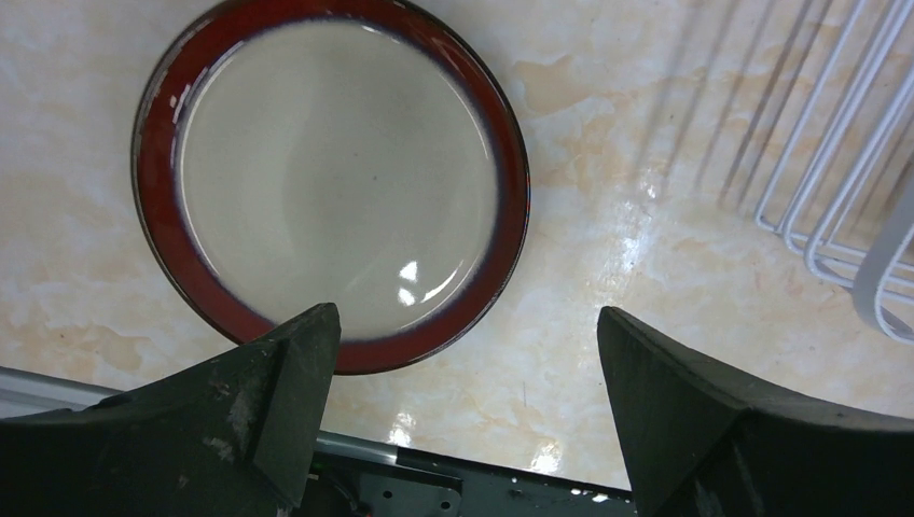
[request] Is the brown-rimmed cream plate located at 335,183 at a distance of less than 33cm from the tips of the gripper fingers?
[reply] yes
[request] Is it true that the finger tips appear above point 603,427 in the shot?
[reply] yes
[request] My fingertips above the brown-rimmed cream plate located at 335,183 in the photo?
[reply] no
